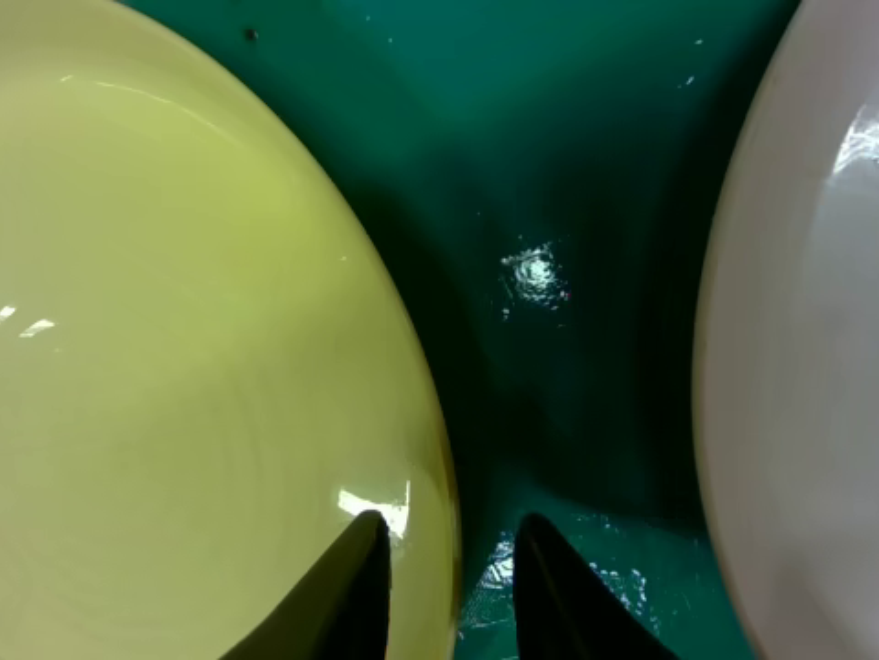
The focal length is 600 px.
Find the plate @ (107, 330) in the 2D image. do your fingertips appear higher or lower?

lower

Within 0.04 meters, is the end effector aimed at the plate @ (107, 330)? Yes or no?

no

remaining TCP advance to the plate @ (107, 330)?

4.3 centimeters

